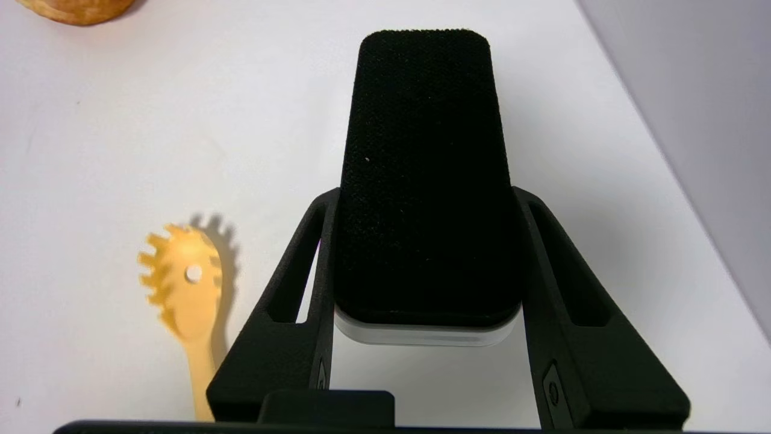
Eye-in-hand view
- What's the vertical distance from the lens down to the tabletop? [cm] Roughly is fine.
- around 22 centimetres
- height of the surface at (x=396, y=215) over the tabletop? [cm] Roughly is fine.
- around 11 centimetres
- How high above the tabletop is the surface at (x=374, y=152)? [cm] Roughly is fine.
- around 10 centimetres
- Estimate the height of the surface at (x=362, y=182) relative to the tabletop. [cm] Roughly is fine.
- around 10 centimetres
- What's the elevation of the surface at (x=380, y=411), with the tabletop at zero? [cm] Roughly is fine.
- around 16 centimetres
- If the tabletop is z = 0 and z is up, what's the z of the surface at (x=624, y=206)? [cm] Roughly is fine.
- around 0 centimetres
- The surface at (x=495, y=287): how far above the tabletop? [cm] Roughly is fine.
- around 12 centimetres
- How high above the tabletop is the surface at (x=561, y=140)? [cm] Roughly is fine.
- around 0 centimetres
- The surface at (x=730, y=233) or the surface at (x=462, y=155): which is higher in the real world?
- the surface at (x=462, y=155)
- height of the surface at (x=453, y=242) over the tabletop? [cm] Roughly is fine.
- around 11 centimetres
